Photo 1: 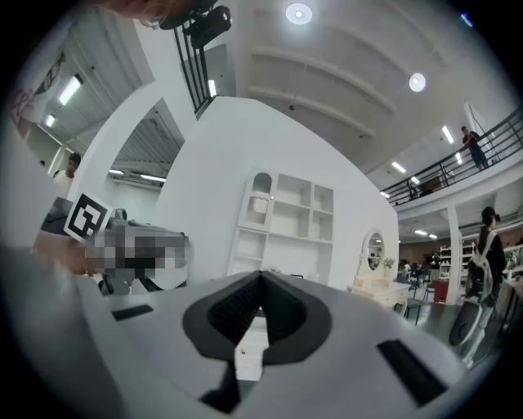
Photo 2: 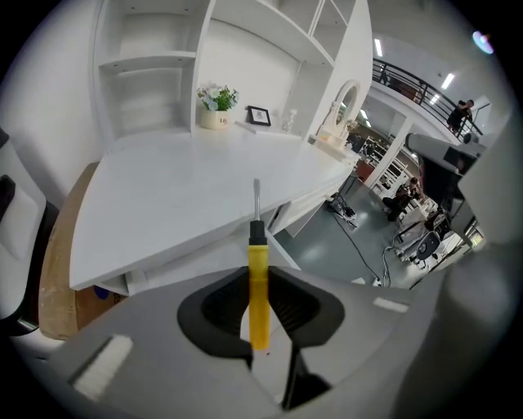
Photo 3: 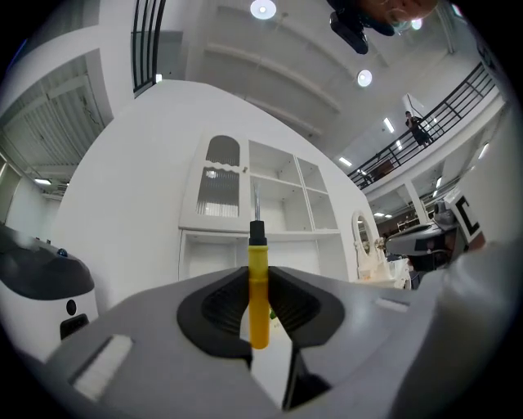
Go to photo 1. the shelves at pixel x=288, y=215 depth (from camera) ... 1.41 meters
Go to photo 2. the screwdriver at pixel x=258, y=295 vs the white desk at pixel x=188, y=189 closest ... the screwdriver
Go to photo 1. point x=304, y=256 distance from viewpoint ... 1.32 meters
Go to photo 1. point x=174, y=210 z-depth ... 1.31 meters
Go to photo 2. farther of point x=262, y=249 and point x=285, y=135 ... point x=285, y=135
